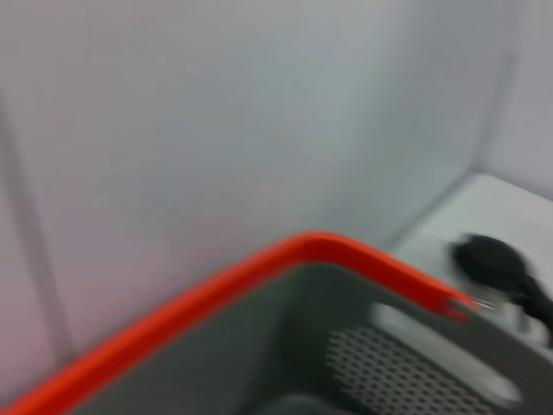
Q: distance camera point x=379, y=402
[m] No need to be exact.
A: 0.47 meters
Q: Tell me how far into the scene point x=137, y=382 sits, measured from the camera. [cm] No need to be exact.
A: 34 centimeters
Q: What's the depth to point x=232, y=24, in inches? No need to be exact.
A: 13 inches
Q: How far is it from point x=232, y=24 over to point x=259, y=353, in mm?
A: 270 millimeters
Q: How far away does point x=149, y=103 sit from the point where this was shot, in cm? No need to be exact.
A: 30 centimeters
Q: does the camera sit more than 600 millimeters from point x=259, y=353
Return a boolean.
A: false
